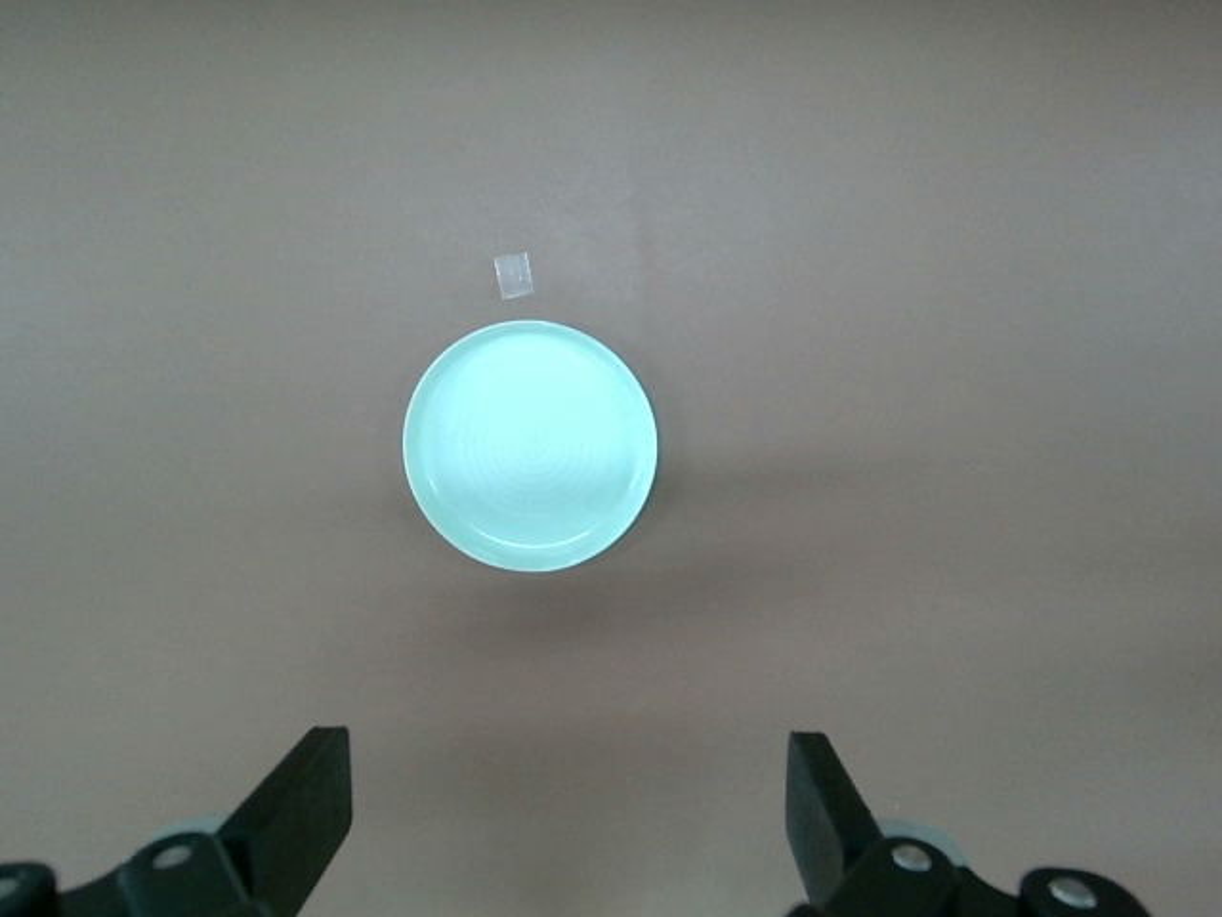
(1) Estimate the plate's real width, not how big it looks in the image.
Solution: Around 18.6cm.
